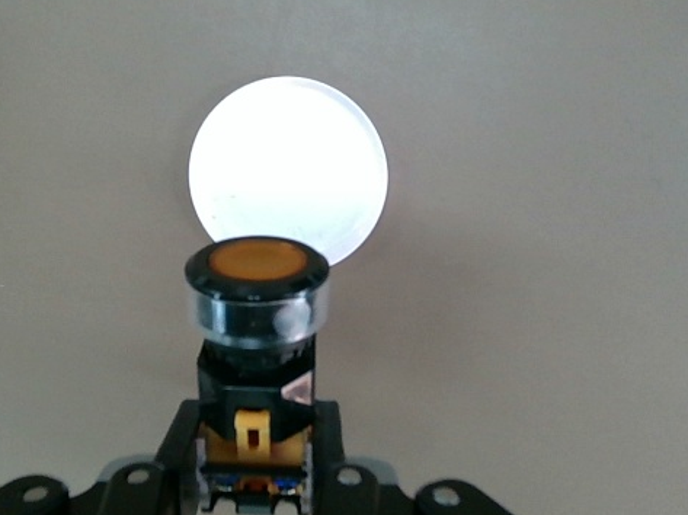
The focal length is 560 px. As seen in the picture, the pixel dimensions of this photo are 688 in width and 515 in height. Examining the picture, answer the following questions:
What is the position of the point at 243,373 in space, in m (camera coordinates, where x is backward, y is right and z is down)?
(-0.139, -0.025, 0.028)

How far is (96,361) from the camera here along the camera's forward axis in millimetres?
585

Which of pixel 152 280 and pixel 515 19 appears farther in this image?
pixel 152 280

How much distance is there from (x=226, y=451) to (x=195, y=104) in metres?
0.433

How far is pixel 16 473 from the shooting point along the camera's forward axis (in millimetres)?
621

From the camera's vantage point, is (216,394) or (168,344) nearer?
(216,394)

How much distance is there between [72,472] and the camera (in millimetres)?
619

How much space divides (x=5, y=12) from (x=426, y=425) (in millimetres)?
582

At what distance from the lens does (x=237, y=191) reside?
0.534 meters

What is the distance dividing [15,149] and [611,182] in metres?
0.573

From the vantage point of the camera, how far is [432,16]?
497mm

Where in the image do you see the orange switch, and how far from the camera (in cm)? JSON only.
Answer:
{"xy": [256, 317], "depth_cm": 13.0}

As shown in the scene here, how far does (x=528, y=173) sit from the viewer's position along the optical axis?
1.752 ft

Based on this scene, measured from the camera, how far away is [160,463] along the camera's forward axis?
0.123m

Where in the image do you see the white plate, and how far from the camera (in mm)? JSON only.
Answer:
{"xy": [288, 168], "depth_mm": 529}

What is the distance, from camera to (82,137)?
0.523m

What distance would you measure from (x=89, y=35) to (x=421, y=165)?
33.4cm

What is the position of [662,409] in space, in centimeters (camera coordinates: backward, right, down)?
(-59.5, 31.8, 15.2)

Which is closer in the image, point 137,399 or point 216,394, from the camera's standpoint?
point 216,394
